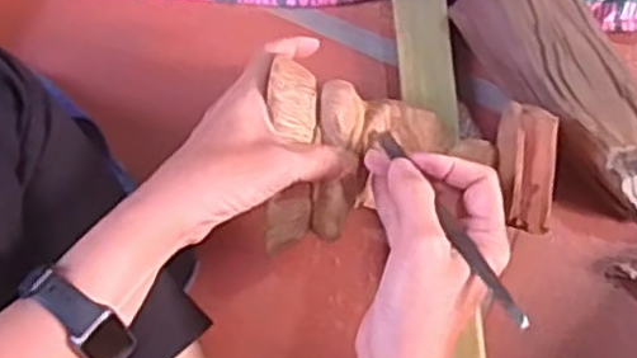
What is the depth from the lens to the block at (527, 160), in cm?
50.8
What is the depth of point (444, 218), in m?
0.456
